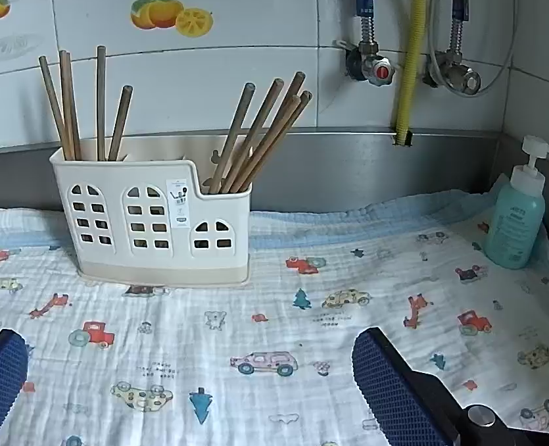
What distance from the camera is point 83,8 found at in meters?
0.40

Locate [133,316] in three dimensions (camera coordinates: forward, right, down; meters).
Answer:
(0.368, -0.134, 0.092)

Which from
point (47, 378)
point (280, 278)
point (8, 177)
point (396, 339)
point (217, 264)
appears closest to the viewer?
point (47, 378)

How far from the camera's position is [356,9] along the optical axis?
17.33 inches

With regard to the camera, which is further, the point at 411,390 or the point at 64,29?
the point at 64,29

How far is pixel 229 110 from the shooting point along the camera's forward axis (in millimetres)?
504

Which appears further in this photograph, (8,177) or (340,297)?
(8,177)

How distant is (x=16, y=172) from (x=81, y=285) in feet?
0.68

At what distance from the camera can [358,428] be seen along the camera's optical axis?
10.84 inches

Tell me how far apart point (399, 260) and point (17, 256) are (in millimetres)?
467

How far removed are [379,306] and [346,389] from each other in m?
0.11

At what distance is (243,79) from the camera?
486 millimetres

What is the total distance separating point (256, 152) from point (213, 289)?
15.8 cm

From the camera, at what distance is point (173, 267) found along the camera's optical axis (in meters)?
0.40

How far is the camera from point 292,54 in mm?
480

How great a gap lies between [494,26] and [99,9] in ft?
1.82

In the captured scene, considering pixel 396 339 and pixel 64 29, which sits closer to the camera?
pixel 396 339

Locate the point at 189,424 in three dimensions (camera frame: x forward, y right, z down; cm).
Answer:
(27.0, -5.7, 15.0)

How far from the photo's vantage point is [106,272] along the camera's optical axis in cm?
40.6

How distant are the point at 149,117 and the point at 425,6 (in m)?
0.39

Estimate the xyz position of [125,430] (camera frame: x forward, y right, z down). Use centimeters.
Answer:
(25.7, -10.4, 15.6)

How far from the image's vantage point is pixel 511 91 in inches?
21.27

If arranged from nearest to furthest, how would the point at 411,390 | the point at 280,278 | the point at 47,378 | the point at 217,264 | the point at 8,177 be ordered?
1. the point at 411,390
2. the point at 47,378
3. the point at 217,264
4. the point at 280,278
5. the point at 8,177
